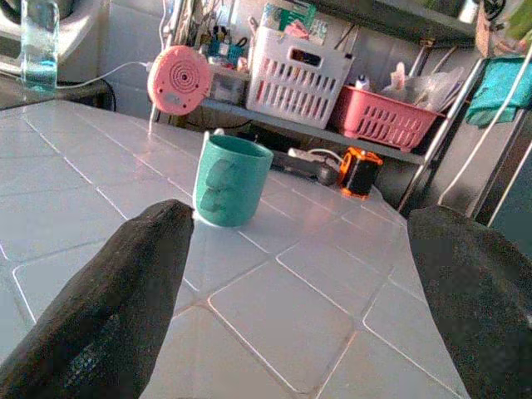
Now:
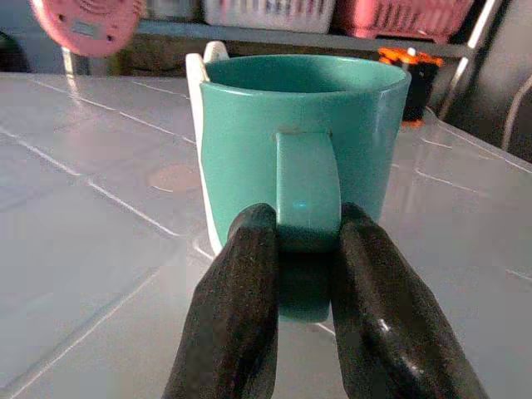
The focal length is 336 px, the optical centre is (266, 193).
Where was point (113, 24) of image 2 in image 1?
[188, 98]
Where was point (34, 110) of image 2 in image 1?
[135, 139]
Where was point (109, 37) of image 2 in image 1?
[184, 105]
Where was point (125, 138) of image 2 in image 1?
[184, 164]
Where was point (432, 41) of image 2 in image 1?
[399, 149]
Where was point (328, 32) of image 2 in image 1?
[325, 129]
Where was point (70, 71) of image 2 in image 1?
[151, 119]
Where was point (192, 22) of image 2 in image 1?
[237, 105]
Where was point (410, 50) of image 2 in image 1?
[362, 151]
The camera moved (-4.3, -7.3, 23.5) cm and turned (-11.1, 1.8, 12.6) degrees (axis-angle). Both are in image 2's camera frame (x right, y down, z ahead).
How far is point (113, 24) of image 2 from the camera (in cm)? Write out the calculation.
Same point in image 1: (188, 98)
Lens distortion: small
Without the rotation = (188, 98) rotated by (11.1, -1.8, -12.6) degrees = (143, 45)
Disparity in x = 143 - 113 = 30 px
Pixels from centre = 143 - 266 = -123 px
Depth = (focal length · move right - pixels from centre · move ahead) / disparity = (336 · (-4.3) - (-123) · 23.5) / 30 = (-1444.8 - (-2890.5)) / 30 = 1445.7 / 30 = 48.2 cm
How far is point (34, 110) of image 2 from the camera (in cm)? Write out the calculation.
Same point in image 1: (135, 139)
Lens distortion: small
Without the rotation = (135, 139) rotated by (11.1, -1.8, -12.6) degrees = (100, 102)
Disparity in x = 100 - 34 = 66 px
Pixels from centre = 100 - 266 = -166 px
Depth = (focal length · move right - pixels from centre · move ahead) / disparity = (336 · (-4.3) - (-166) · 23.5) / 66 = (-1444.8 - (-3901)) / 66 = 2456.2 / 66 = 37.2 cm
